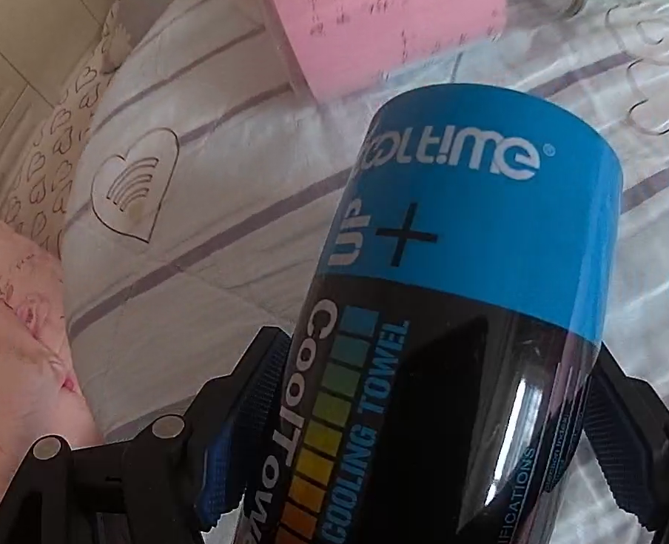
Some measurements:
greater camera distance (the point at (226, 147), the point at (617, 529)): the point at (226, 147)
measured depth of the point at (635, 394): 3.0 inches
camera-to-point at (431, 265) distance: 3.0 inches
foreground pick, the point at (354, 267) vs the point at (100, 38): the point at (354, 267)
